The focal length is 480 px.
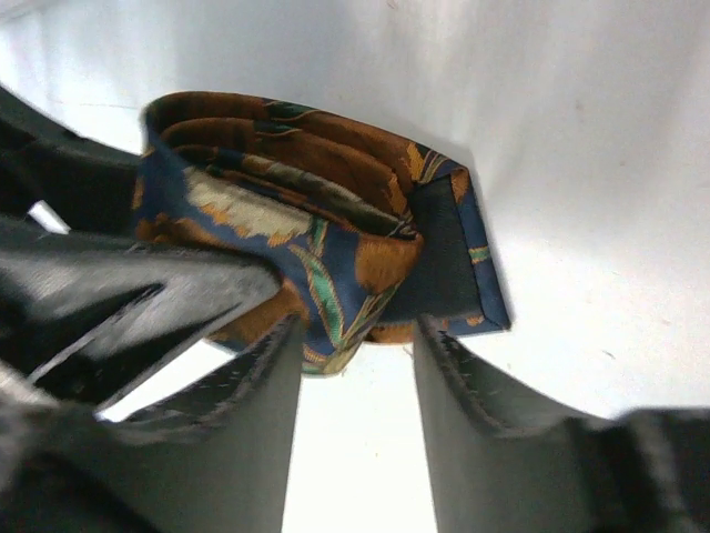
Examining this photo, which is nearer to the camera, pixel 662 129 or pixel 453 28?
pixel 662 129

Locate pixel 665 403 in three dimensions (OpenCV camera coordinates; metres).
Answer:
(0.096, 0.042, 0.145)

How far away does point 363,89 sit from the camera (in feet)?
0.600

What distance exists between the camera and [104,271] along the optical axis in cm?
14.2

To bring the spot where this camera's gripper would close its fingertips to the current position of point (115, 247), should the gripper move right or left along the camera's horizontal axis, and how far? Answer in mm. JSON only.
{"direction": "left", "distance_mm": 72}

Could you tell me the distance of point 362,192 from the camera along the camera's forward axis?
0.174m

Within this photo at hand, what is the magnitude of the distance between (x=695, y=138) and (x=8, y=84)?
17.29 inches

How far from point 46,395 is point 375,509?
0.156 metres

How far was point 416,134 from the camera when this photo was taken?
17.4 cm

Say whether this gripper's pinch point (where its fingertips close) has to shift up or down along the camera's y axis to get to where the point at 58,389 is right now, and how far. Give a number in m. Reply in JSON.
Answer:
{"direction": "down", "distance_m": 0.021}

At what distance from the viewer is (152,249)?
0.146m

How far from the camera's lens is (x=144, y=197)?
15.8cm

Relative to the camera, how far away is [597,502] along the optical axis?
38 mm

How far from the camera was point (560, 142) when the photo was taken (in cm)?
14.6

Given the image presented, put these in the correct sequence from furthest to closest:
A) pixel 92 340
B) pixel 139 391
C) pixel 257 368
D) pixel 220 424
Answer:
pixel 139 391
pixel 92 340
pixel 257 368
pixel 220 424

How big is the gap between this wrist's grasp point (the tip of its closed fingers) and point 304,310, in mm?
25

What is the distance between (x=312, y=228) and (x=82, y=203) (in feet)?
0.342

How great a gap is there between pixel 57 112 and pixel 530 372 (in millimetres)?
340

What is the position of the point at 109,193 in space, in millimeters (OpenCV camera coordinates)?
(-98, -29, 190)

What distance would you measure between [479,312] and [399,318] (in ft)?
0.103

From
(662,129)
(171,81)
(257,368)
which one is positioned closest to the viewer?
(257,368)

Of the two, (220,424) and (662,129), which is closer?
(220,424)

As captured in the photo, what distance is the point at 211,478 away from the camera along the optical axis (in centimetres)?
5.8

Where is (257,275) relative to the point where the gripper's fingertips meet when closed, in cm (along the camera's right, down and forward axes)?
(-3.2, -1.5, 0.7)

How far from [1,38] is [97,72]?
133mm

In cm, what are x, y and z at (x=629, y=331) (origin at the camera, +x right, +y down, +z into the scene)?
(8.5, 2.0, 14.7)

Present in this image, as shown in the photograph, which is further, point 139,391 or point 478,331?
point 139,391
